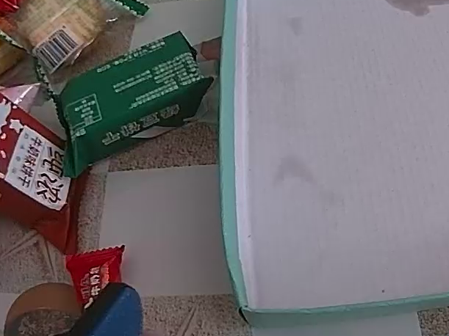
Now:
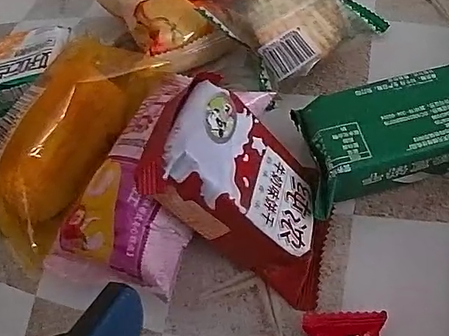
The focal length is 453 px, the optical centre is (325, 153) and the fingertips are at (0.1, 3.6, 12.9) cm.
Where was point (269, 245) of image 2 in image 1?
[30, 203]
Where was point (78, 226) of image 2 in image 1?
out of view
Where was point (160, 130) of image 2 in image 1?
out of view
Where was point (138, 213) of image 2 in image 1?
out of view
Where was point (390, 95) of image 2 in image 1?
[124, 66]
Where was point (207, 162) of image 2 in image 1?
out of view
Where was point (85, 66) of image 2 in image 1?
out of view
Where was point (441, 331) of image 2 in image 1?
[182, 260]
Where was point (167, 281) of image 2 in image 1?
out of view
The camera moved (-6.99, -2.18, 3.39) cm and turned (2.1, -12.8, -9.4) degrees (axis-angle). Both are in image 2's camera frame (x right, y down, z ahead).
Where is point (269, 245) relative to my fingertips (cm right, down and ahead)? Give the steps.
Same point in image 1: (30, 203)
Lens distortion: too large to triangulate
Depth by eye ~ 15.3 cm
Right of the camera = (x - centre x) * depth / focal length = (269 - 325) * 15.3 / 453 = -1.9 cm
Down from the camera = (y - centre y) * depth / focal length = (245 - 153) * 15.3 / 453 = 3.1 cm
From the fingertips = (right, down, depth) - fingertips = (-1.9, 3.1, 15.3) - (0.1, 3.6, 12.9) = (-2.0, -0.5, 2.4) cm
Between the fingers? no
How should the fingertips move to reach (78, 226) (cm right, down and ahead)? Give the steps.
Same point in image 1: out of view, so can't triangulate
Depth by eye ~ 14.9 cm
Right of the camera ~ -9.2 cm
Down from the camera ~ 2.7 cm
From the fingertips = (right, down, depth) - fingertips = (-9.2, 2.7, 14.9) - (0.1, 3.6, 12.9) = (-9.3, -0.9, 2.0) cm
Between the fingers? no
